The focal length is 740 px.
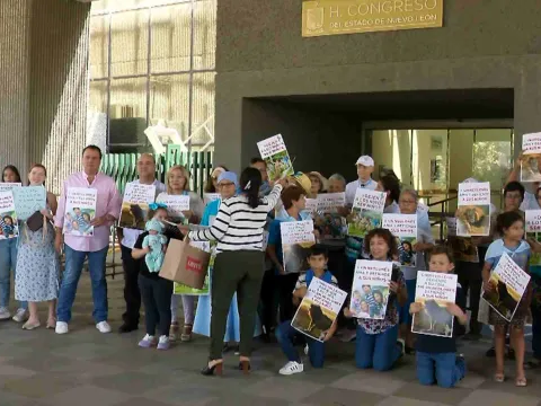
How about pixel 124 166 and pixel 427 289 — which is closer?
pixel 427 289

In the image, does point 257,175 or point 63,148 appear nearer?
point 257,175

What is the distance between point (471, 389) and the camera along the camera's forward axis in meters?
5.85

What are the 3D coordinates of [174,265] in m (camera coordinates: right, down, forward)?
(-0.81, 0.53, 6.21)

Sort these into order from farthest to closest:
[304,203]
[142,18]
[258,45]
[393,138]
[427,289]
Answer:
[142,18] → [393,138] → [258,45] → [304,203] → [427,289]

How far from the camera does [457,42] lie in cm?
867

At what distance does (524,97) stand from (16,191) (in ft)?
18.6

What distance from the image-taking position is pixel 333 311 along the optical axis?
6.31 meters

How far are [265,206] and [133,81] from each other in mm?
18247

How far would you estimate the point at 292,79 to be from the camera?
31.6 ft

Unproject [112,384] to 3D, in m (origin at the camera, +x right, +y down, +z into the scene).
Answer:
(-1.27, 1.45, 5.94)

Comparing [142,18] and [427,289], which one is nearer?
[427,289]

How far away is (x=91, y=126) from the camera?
2379 cm

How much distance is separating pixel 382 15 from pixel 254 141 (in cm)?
252

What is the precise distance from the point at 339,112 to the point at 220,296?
6.95 metres

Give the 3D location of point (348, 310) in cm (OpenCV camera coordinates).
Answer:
(67, 92, 633)

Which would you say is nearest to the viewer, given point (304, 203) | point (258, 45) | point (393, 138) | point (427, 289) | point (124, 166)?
point (427, 289)

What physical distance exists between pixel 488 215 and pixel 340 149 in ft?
21.2

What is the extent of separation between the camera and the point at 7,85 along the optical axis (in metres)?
16.1

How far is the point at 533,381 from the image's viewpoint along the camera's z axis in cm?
609

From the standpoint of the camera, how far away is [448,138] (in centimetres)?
1644

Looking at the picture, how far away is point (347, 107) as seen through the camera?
11477mm

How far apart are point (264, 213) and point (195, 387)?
149 centimetres
